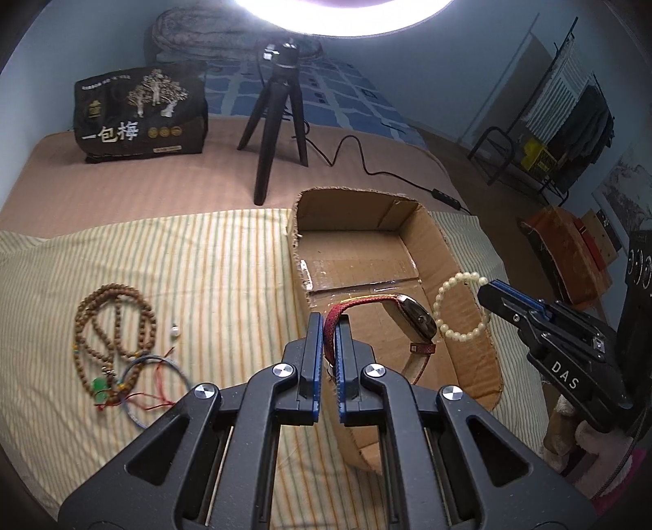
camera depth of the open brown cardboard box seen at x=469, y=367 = 22.7 centimeters
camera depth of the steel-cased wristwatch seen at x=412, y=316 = 11.1 centimeters
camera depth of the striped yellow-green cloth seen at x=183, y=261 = 23.0 centimeters
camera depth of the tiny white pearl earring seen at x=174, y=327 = 18.8 centimeters
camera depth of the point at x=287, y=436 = 17.0 centimeters
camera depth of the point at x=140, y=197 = 25.6 centimeters
